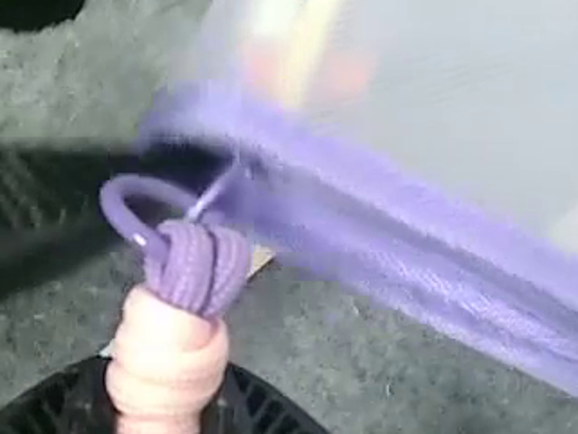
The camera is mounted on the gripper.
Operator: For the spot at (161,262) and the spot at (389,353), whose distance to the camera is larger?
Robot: spot at (389,353)
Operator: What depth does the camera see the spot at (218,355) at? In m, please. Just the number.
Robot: 0.117
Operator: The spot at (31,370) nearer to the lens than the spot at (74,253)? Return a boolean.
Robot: false
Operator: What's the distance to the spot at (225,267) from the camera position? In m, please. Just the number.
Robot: 0.116
